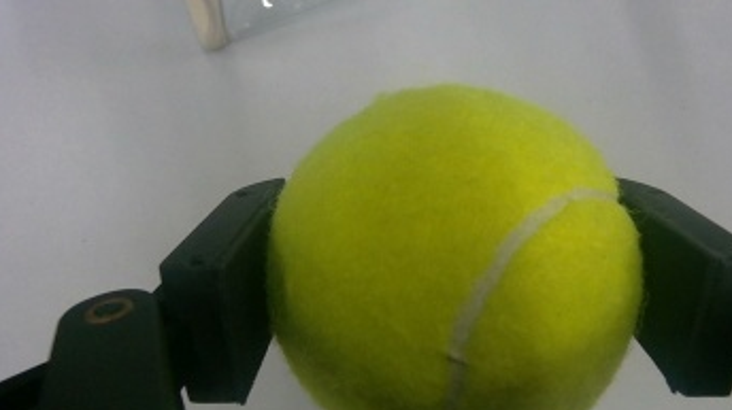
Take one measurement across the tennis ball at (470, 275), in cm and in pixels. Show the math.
True size ≈ 6.3 cm
Edge pixels: (269, 275), (639, 275)
Size in the image = 639 - 269 = 370 px
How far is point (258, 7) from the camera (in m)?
0.21
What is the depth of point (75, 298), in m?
0.20
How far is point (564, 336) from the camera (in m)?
0.07
